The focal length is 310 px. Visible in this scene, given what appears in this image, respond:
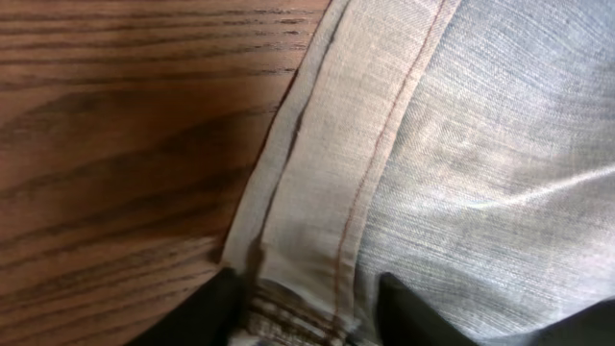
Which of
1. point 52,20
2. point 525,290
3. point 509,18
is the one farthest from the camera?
point 525,290

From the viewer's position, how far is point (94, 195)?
99mm

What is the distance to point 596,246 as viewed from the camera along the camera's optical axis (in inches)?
5.40

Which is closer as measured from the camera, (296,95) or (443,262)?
(296,95)

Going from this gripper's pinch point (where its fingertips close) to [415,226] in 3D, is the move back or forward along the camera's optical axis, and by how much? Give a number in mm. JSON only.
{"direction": "forward", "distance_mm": 23}

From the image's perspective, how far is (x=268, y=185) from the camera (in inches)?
4.27

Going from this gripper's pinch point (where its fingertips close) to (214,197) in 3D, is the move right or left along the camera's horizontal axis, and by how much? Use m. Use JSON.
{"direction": "left", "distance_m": 0.031}

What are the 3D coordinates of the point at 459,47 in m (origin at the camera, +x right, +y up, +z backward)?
(0.053, 0.044, -0.108)

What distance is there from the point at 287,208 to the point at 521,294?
0.361 ft

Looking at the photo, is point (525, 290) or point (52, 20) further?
point (525, 290)

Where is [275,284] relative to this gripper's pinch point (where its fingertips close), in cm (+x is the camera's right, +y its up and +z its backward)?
(-1.1, -0.5, -1.4)

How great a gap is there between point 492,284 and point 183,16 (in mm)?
153

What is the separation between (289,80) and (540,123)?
0.10 metres

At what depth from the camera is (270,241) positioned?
0.361 ft

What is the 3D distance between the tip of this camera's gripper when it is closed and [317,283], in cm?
1.9

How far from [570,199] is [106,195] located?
0.18 meters

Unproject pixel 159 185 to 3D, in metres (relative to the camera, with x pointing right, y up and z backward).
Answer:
(-0.049, -0.004, -0.103)

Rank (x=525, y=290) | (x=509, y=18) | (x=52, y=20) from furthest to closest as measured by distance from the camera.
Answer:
(x=525, y=290) > (x=509, y=18) > (x=52, y=20)

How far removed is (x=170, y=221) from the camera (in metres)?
0.11

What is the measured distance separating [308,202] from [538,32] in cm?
10.3

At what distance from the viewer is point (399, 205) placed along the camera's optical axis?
115 mm

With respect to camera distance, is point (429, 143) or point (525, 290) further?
point (525, 290)

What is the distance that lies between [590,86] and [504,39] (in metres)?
0.04

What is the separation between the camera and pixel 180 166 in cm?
10.3

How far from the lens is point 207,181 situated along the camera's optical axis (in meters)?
0.11

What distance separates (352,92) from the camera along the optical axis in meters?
0.10

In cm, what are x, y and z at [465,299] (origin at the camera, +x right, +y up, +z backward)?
(6.6, -5.3, -13.1)
